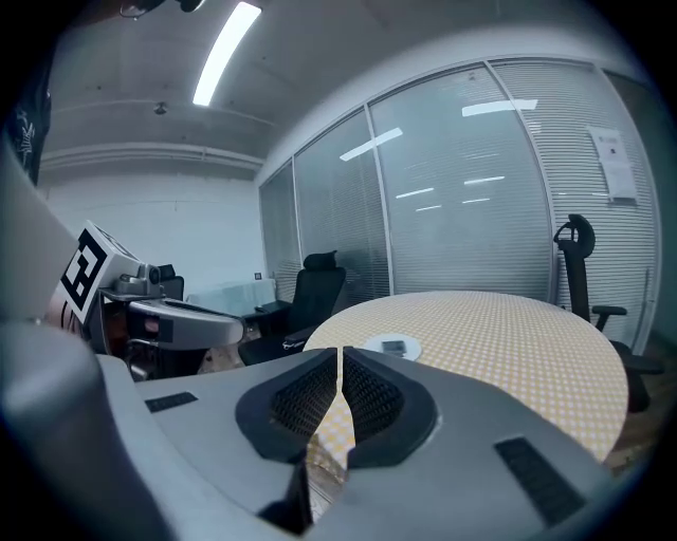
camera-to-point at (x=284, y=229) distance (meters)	2.0
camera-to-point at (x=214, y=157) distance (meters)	1.6
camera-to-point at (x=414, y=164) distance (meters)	0.9
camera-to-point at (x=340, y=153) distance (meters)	1.3
